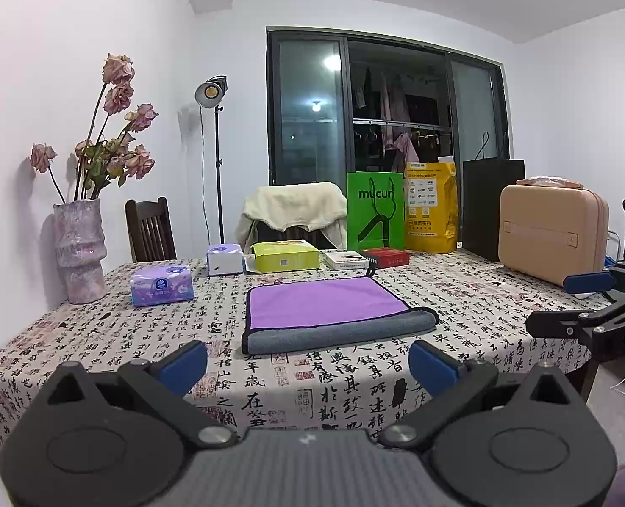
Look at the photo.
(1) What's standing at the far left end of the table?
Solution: a vase of pink flowers
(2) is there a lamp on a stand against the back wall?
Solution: yes, a tall one
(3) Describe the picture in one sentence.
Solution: A robot gripper faces a table with a calligraphy-print cloth, holding a partly rolled purple cloth, a vase of flowers, tissue packs, bags and a small peach-coloured case, with a dark-framed window behind.
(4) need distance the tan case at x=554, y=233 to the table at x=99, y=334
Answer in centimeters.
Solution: 96.8
